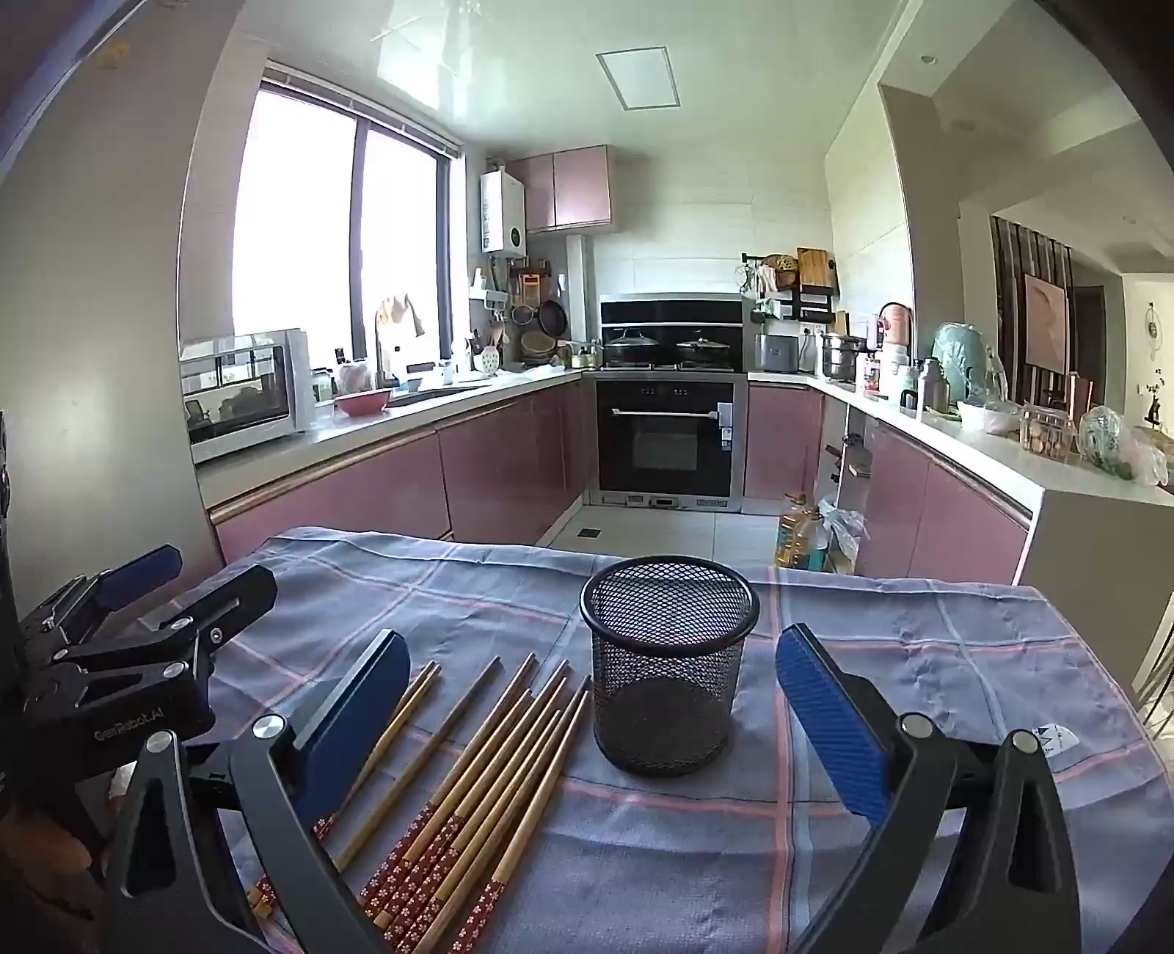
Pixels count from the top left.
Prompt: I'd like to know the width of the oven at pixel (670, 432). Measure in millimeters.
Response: 861 millimeters

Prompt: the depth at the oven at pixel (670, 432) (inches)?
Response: 95.0 inches

